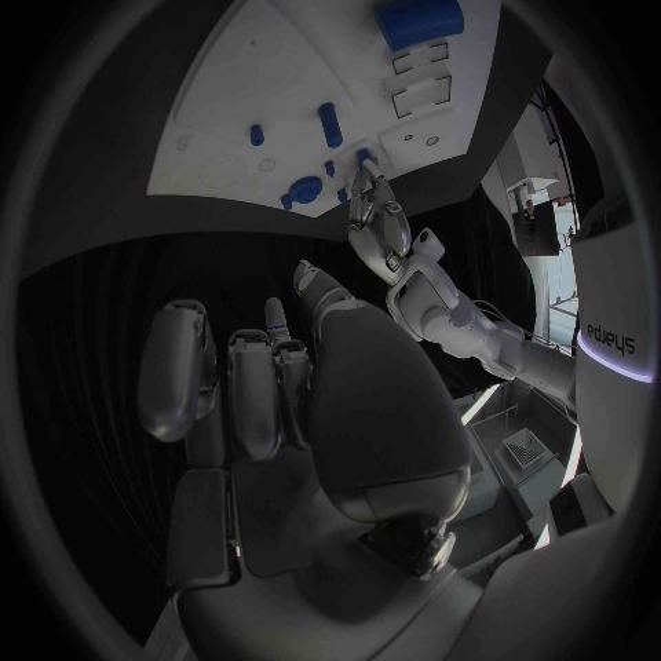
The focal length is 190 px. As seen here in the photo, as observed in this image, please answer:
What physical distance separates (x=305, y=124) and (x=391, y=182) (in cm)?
29.8

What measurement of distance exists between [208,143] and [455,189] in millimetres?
650

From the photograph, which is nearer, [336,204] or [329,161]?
[329,161]

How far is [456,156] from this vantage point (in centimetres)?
26.1

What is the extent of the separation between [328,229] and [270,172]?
0.421 meters

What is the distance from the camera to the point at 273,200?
31.0 centimetres

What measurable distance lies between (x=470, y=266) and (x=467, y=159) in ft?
3.453

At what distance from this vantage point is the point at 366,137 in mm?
206

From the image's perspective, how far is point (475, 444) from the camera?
1.902m

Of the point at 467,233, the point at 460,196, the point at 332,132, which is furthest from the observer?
the point at 467,233

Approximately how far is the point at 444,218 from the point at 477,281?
43.4 cm

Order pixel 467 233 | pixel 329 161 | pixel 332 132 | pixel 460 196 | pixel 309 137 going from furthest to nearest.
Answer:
pixel 467 233 > pixel 460 196 > pixel 329 161 > pixel 309 137 > pixel 332 132

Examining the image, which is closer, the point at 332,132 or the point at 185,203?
the point at 332,132

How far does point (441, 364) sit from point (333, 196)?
1163 millimetres

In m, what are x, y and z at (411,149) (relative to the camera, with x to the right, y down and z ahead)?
(0.143, -0.242, 0.234)

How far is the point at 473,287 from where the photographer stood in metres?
1.055

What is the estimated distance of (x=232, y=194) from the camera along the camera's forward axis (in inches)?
9.55

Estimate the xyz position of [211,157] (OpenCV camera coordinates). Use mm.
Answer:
(-133, -161, 154)

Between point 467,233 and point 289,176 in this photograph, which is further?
point 467,233

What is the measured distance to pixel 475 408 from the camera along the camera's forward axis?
1.457m

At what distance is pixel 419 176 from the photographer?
35.2 cm

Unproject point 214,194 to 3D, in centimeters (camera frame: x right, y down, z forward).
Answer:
(-16.9, -16.4, 22.1)

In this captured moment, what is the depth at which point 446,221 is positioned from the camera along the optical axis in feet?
3.351
